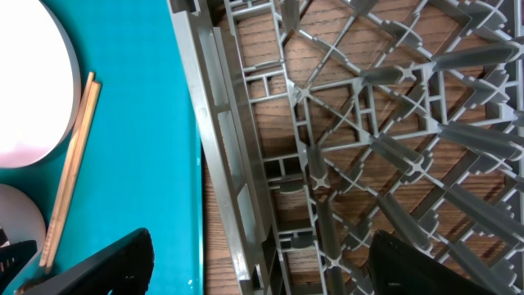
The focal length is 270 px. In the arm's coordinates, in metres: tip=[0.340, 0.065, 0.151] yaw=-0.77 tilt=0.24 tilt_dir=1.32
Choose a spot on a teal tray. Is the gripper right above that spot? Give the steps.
Teal tray: at (139, 188)
Going straight down, the gripper lands at: (281, 147)
Error right in the image ≈ -0.148 m
Error up in the image ≈ -0.050 m
Image right, in the arm's axes = (cos(yaw), sin(yaw)) = (cos(-0.77), sin(-0.77)) = (0.718, -0.696)
Image up, in the arm's axes = (-sin(yaw), cos(yaw)) = (0.696, 0.718)
Move = error right · image right + error up · image up = -0.148 · (0.718, -0.696) + (-0.050) · (0.696, 0.718) = (-0.141, 0.067) m
Target = tip + move = (0.340, 0.065) + (-0.141, 0.067) = (0.199, 0.132) m
Distance to move = √((-0.141)² + 0.067²) = 0.156 m
Lined up (within 0.02 m)? 0.156 ≥ 0.02, so no
